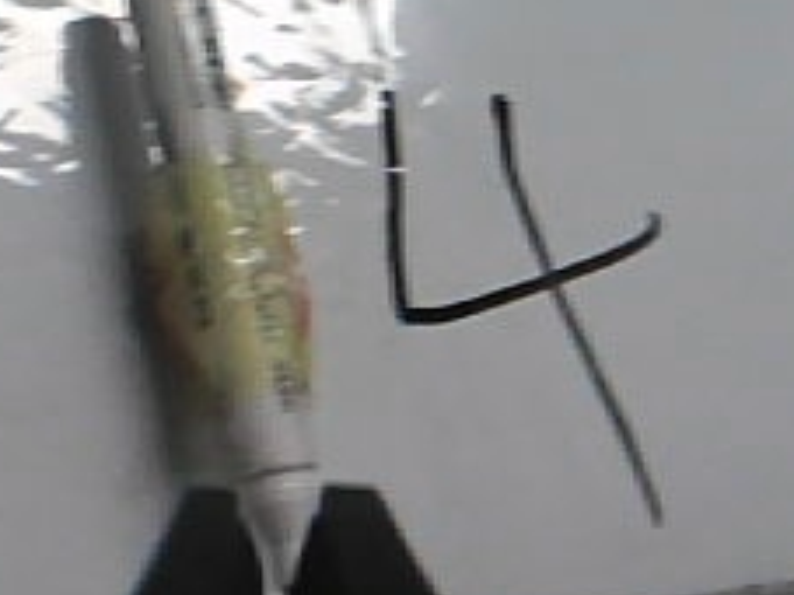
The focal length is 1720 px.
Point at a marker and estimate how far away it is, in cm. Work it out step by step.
Position in the image: (232, 288)
Edge pixels: (154, 267), (287, 236)
Span in the image = √((287 - 154)² + (267 - 236)²) = 137 px
Physical span ≈ 2.4 cm
Distance = focal length · physical span / span in the image = 1720 · 2.4 / 137 = 30.1 cm
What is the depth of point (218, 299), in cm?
29.8
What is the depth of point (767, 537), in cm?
33.0
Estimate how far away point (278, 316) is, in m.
0.299
